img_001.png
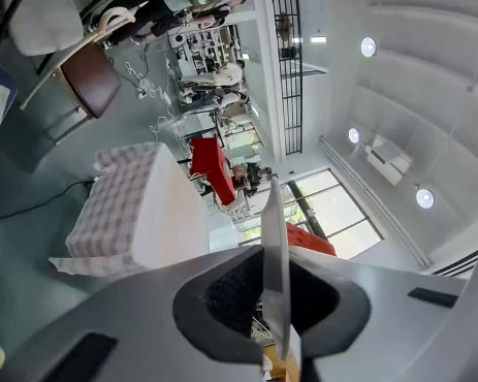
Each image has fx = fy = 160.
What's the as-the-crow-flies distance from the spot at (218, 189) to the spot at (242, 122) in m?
7.43
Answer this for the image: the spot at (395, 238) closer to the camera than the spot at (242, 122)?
Yep
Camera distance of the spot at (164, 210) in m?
0.67
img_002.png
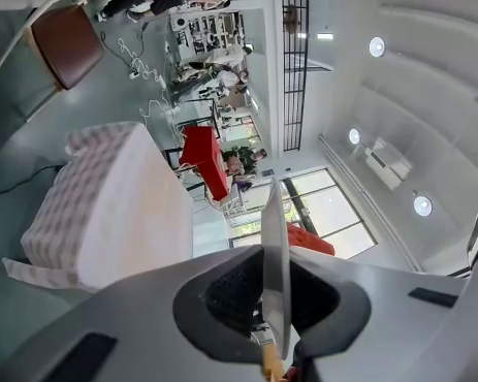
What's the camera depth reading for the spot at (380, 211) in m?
3.51
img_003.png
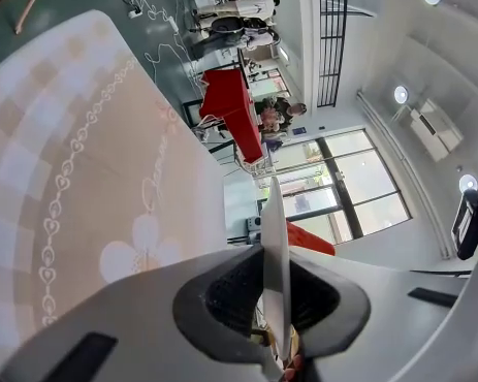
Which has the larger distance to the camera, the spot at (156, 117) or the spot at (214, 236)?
spot at (214, 236)
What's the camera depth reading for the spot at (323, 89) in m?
4.01
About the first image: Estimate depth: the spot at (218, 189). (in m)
2.11
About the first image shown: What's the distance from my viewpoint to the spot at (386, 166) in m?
3.34
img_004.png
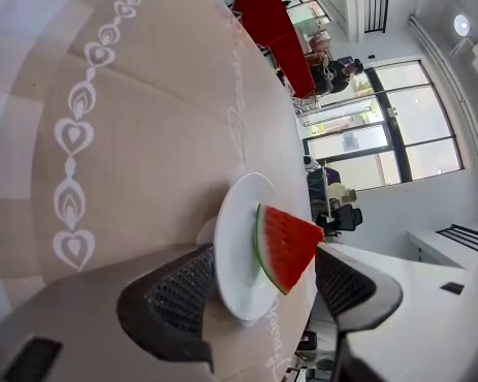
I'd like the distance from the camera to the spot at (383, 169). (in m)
2.82
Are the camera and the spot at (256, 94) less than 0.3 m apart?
Yep
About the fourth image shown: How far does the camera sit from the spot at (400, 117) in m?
2.41
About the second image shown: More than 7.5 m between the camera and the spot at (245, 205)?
Nope
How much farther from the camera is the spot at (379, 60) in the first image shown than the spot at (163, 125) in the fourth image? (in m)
2.48
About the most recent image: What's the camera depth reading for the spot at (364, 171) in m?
3.11
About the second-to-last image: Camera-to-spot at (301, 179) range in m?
4.42
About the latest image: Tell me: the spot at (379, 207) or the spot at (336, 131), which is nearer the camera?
spot at (379, 207)
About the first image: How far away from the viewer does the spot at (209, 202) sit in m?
3.70
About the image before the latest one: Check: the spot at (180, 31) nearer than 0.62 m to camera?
Nope
